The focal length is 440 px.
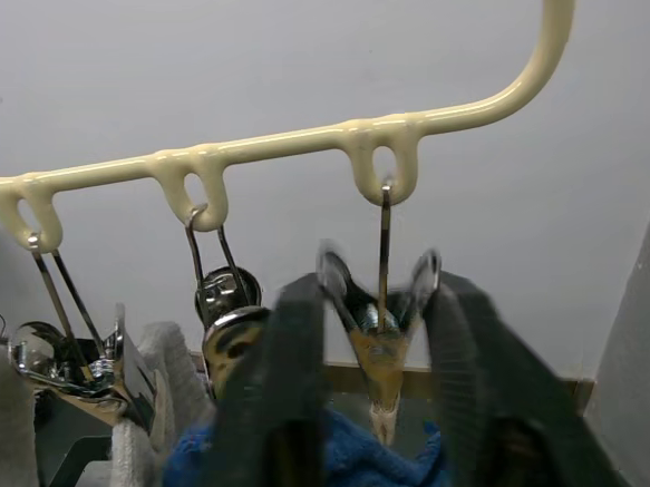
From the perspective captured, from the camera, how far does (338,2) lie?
58.2 cm

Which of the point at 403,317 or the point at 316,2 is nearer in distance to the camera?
the point at 403,317

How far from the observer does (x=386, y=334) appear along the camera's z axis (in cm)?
10.6

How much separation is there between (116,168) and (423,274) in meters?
0.097

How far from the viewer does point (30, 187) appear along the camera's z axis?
5.51 inches

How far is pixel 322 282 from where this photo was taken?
98 mm

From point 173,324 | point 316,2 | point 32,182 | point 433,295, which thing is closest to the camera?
point 433,295

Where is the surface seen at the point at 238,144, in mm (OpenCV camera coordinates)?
(-25, -29, 125)

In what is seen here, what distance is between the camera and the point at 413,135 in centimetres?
11.0

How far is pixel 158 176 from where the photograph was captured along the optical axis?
0.432 feet

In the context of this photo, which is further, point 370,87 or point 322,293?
point 370,87

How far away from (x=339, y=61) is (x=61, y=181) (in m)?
0.555

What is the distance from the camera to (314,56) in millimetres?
624

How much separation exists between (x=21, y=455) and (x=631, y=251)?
81.8 cm

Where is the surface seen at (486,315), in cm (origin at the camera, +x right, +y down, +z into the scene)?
(3.1, 1.4, 8.1)

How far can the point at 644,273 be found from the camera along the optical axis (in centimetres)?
67.4

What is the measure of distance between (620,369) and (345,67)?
27.61 inches

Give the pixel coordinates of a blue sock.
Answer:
(345, 473)
